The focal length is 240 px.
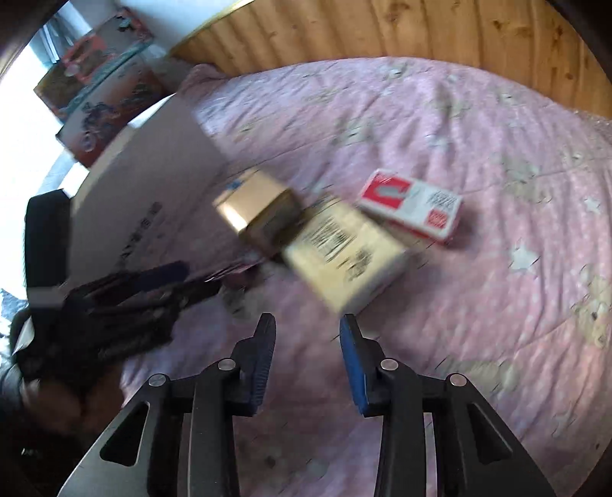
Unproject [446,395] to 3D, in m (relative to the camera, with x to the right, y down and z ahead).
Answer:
(0.047, 0.045, 0.059)

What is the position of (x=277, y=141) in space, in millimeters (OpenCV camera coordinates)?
(-34, -143, 260)

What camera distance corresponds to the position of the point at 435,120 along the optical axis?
191mm

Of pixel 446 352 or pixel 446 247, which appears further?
pixel 446 247

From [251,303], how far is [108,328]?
105 mm

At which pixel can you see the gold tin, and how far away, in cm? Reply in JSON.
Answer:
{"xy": [256, 214], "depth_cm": 14.6}

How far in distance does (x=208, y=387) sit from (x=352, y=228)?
0.11m

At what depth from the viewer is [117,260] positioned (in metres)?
0.19

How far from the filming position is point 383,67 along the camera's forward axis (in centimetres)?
27.8

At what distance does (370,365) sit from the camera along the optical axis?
0.08 m

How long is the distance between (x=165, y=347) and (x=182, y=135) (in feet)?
0.73

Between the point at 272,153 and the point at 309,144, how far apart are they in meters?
0.05

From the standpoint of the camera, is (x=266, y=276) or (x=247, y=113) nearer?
(x=266, y=276)

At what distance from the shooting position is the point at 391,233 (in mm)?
156

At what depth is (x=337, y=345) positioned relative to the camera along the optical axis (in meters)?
0.14

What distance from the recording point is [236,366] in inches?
2.90

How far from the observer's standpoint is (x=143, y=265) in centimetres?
22.1

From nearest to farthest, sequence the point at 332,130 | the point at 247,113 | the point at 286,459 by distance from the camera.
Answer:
the point at 286,459 → the point at 332,130 → the point at 247,113
